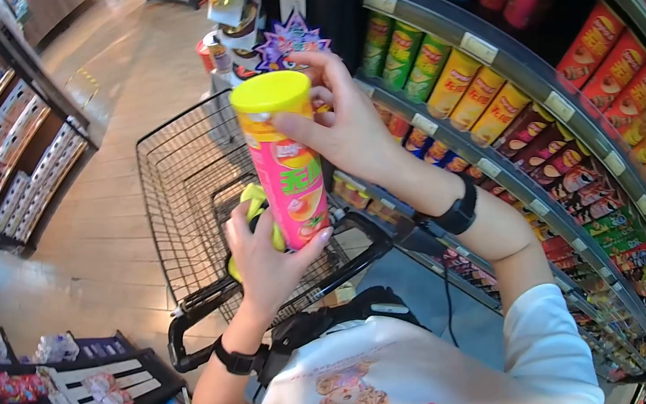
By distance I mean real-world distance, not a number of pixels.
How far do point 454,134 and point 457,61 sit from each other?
212 mm

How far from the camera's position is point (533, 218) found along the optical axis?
2.182ft

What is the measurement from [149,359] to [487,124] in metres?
1.757

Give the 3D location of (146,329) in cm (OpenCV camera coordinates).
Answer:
(-109.3, 84.6, 134.7)

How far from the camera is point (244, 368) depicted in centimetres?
30.1

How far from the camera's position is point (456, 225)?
26.2 centimetres

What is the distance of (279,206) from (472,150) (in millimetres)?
566

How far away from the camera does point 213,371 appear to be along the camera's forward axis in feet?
0.972

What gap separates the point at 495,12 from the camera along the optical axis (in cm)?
39.0

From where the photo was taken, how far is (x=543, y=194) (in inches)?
22.06

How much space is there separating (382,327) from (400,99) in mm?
530

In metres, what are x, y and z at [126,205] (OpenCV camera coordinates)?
(-1.440, 0.059, 1.654)

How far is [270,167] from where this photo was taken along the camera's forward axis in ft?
0.805

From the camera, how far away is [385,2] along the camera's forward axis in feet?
1.364

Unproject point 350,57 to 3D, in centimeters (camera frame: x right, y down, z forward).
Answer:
(7.1, -34.5, 59.7)

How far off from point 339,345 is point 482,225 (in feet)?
0.845

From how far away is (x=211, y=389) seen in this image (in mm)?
287

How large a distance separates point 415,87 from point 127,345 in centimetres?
174.2

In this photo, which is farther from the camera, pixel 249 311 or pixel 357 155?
pixel 249 311
